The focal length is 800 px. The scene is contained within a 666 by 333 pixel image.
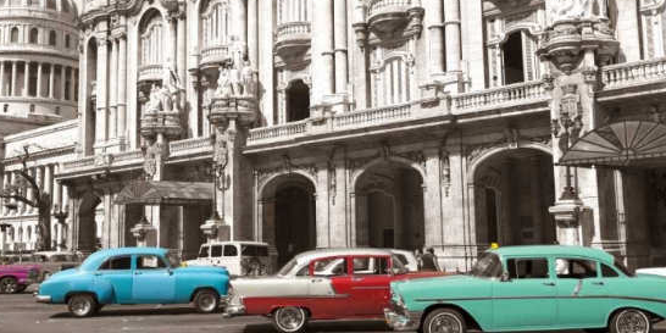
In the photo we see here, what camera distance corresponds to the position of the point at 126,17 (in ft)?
161

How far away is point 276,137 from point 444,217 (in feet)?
31.9

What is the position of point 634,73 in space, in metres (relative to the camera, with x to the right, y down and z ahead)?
(9.41, -2.89, 24.94)

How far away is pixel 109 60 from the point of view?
50532 millimetres

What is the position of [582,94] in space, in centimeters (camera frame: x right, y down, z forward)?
(793, -229, 2543)

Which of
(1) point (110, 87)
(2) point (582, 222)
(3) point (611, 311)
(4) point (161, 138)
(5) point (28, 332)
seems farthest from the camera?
(1) point (110, 87)

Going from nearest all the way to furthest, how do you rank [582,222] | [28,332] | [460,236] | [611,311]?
[611,311]
[28,332]
[582,222]
[460,236]

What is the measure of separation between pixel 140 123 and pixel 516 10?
78.2 feet

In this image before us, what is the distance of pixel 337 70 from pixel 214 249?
39.4 ft

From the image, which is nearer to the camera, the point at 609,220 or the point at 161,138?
the point at 609,220

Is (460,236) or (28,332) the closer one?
(28,332)

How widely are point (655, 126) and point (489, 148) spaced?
7895 millimetres

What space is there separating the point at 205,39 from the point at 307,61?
27.7 feet

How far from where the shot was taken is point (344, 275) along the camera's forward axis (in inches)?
606

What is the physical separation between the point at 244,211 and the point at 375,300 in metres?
23.0

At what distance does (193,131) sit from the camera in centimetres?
4370

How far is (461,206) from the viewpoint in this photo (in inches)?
1169

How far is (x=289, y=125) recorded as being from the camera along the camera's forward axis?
117 ft

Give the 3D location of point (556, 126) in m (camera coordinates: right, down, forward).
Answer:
(7.20, -1.30, 25.77)

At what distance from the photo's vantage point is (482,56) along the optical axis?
31293 mm

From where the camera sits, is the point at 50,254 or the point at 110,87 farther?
the point at 110,87

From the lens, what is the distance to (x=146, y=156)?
4267cm

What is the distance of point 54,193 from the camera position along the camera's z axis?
260 feet
